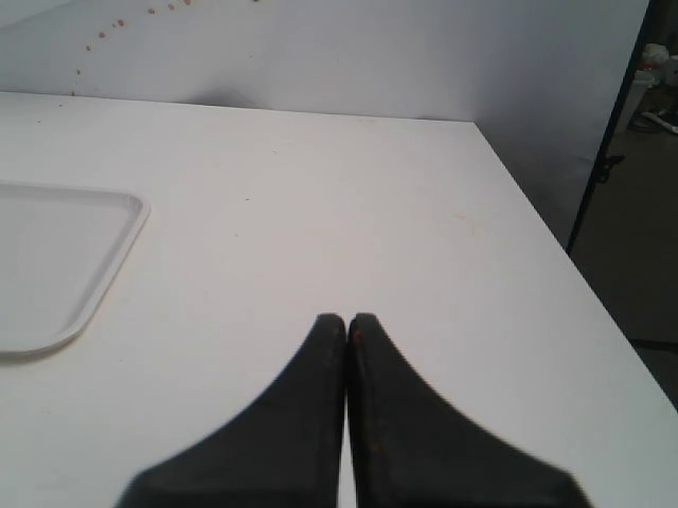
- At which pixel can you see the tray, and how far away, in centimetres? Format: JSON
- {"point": [53, 255], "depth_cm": 41}
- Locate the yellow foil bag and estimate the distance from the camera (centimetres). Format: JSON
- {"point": null, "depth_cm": null}
